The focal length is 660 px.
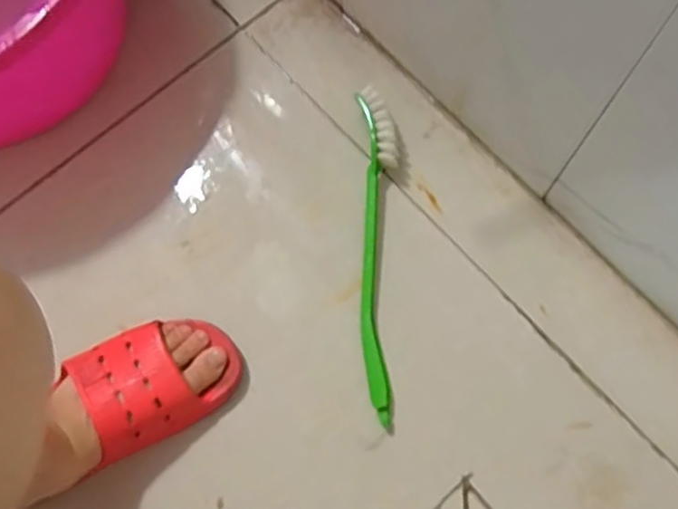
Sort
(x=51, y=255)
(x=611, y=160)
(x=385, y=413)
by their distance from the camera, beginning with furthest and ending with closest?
(x=51, y=255)
(x=385, y=413)
(x=611, y=160)

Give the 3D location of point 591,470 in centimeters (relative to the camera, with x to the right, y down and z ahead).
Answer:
(23.1, 19.7, 58.8)

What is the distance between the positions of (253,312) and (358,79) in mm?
273

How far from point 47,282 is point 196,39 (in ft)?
0.993

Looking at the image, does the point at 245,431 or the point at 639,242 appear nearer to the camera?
the point at 639,242

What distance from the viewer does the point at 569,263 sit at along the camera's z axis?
2.105 feet

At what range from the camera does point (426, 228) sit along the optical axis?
2.203 ft

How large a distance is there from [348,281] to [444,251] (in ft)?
0.335

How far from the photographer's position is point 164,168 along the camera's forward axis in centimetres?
71.2

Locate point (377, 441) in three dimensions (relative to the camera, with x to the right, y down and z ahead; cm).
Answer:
(3.6, 17.4, 61.1)

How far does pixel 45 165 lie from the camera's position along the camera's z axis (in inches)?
28.02

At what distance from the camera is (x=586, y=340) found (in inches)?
24.67

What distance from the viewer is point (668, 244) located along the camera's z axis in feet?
1.700

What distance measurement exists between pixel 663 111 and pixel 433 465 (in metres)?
0.361

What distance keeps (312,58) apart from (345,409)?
0.377 meters

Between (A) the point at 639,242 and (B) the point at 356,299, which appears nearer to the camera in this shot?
(A) the point at 639,242

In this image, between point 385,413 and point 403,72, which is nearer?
point 385,413

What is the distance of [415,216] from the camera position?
67.5 cm

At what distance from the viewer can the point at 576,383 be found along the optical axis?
0.612 meters

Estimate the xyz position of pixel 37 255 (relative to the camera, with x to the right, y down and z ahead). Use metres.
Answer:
(-0.303, 0.001, 0.680)

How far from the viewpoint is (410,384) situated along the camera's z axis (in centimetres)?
62.1

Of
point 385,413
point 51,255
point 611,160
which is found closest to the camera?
point 611,160

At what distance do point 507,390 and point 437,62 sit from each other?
325mm
